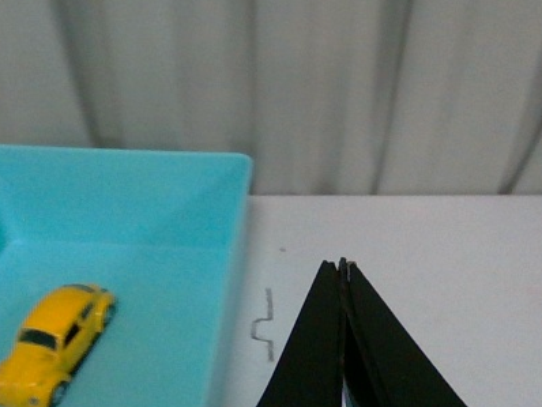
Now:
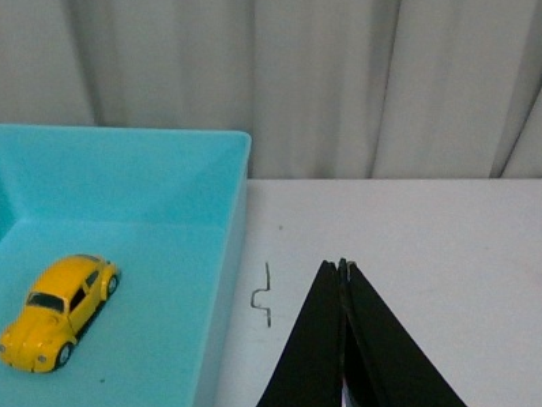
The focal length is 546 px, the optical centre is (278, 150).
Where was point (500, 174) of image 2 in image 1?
[509, 191]
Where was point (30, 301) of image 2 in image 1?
[22, 338]
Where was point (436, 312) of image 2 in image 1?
[446, 342]
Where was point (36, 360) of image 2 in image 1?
[28, 402]
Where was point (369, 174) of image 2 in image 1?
[374, 191]
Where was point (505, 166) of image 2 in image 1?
[514, 182]
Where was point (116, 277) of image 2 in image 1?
[112, 306]
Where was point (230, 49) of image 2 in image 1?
[230, 65]
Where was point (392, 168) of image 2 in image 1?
[398, 184]
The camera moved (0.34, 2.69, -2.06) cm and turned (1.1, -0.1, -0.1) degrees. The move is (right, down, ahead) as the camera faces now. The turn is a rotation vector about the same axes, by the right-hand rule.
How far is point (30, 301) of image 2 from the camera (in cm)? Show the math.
Match in image 1: (22, 338)
Lens distortion: small
Corrected for the turn = (22, 338) rotated by (-1.1, 0.1, 0.1) degrees = (21, 349)
Disparity in y = 349 − 301 = 48 px
Pixels from centre = 349 − 150 = 199 px
Depth = (focal length × move down − pixels from centre × move ahead) / disparity = (546 × 2.69 − 199 × (-2.06)) / 48 = (1468.74 − (-409.94)) / 48 = 1878.68 / 48 = 39.1 cm
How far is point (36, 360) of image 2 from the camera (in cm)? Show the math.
Match in image 1: (28, 402)
Lens distortion: small
Corrected for the turn = (28, 402) rotated by (-1.1, 0.1, 0.1) degrees = (26, 414)
Disparity in y = 414 − 360 = 54 px
Pixels from centre = 414 − 150 = 264 px
Depth = (focal length × move down − pixels from centre × move ahead) / disparity = (546 × 2.69 − 264 × (-2.06)) / 54 = (1468.74 − (-543.84)) / 54 = 2012.58 / 54 = 37.3 cm
